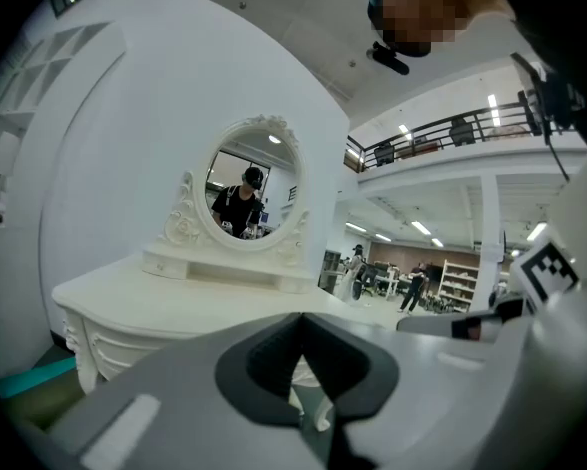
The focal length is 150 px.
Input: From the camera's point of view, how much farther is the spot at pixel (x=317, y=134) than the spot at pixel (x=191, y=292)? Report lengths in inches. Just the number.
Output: 16.3
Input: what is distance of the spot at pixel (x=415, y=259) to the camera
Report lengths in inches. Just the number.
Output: 201.5
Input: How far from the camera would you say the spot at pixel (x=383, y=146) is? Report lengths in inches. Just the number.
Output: 109.5
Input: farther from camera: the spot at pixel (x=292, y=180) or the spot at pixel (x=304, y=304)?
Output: spot at pixel (x=292, y=180)
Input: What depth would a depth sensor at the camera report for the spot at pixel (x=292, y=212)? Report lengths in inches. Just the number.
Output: 29.9
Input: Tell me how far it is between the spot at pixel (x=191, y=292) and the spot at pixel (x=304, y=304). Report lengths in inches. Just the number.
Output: 15.9
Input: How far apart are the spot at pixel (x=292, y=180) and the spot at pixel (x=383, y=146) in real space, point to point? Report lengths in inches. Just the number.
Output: 128.7
